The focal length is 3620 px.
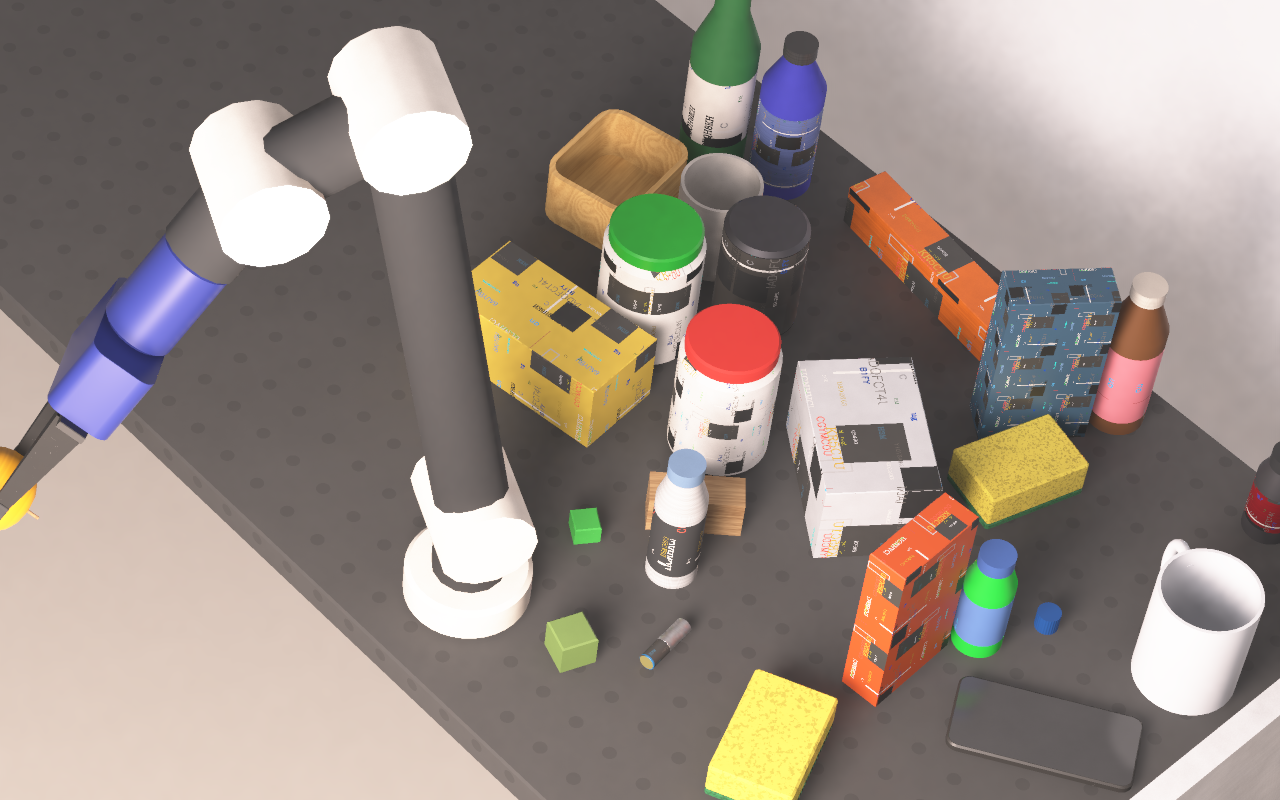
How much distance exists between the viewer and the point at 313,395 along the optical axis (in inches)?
119.17

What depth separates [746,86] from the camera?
3.162 metres

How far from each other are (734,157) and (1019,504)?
0.402 meters

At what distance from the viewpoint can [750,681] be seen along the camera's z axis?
2830 mm

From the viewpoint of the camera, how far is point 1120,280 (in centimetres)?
348.8

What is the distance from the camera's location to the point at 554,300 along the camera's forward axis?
9.933 feet

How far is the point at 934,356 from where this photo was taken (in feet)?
10.239

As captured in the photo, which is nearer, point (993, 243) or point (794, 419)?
point (794, 419)

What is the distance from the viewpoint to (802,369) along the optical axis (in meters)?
2.985

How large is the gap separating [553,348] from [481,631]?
264 millimetres

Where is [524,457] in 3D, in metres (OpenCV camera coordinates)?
(-0.096, 0.048, 3.003)

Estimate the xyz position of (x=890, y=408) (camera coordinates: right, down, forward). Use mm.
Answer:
(205, 7, 2966)

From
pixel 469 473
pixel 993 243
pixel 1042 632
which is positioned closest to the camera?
pixel 469 473

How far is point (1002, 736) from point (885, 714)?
0.307 feet

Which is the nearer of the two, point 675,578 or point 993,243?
point 675,578

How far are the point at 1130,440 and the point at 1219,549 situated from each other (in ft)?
0.430

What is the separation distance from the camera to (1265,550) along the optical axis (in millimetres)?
3011
